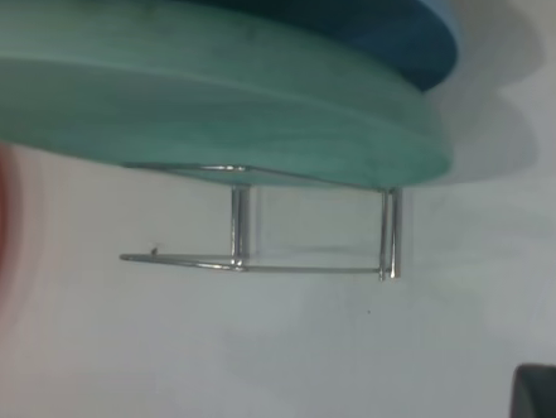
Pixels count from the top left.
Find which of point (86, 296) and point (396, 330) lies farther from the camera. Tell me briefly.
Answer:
The more distant is point (86, 296).
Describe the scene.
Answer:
A shiny wire rack rests on a pale, plain surface, with a large rounded green object beside it and a blue one behind that. A blurry reddish shape shows at the left edge, and a dark object pokes in at the lower right corner.
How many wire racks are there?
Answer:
There is one wire rack.
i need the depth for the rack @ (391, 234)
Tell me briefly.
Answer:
Approximately 0.356 meters.
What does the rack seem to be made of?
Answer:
Shiny metal wire
